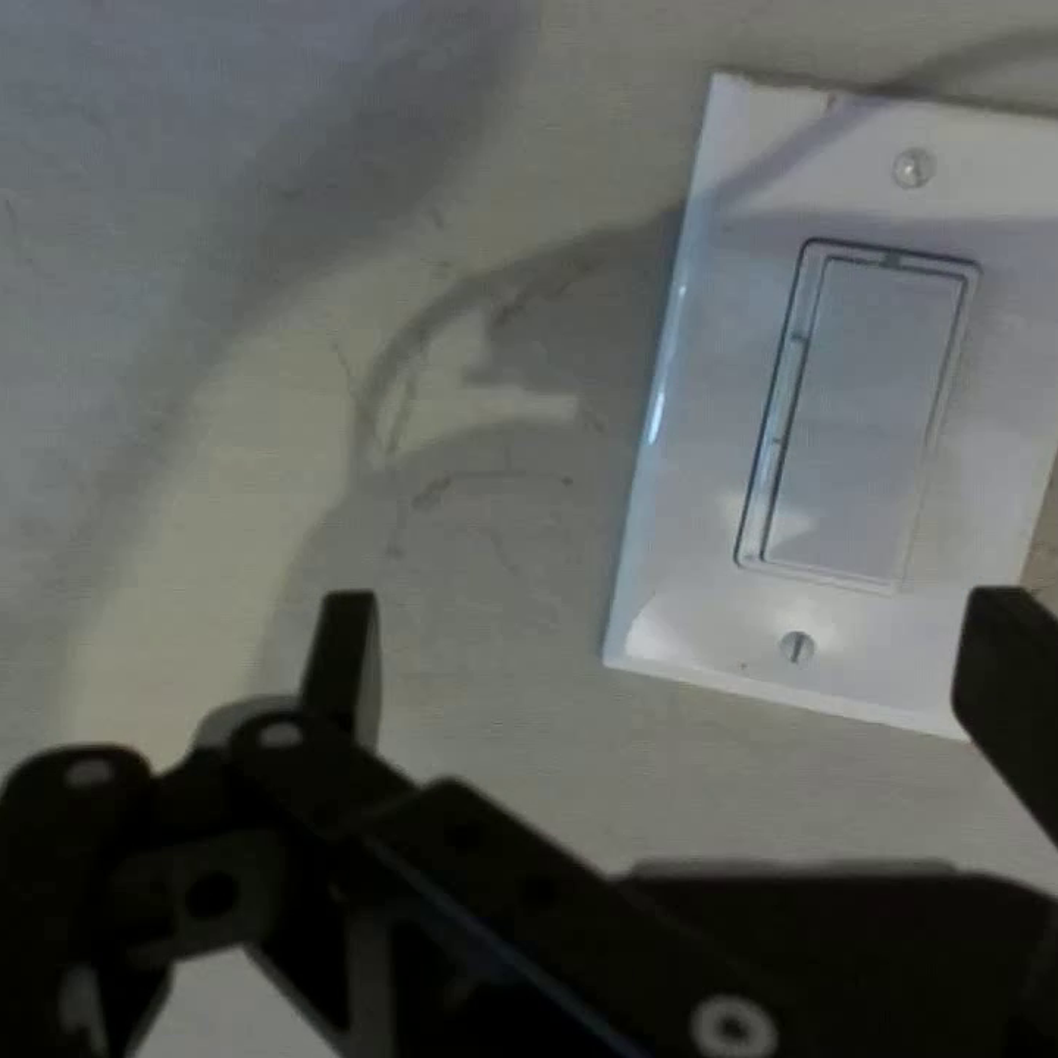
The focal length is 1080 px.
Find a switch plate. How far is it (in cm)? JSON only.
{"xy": [888, 215], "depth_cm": 20.5}
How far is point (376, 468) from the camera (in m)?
0.237
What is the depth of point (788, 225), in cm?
20.9
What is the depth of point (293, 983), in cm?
11.0
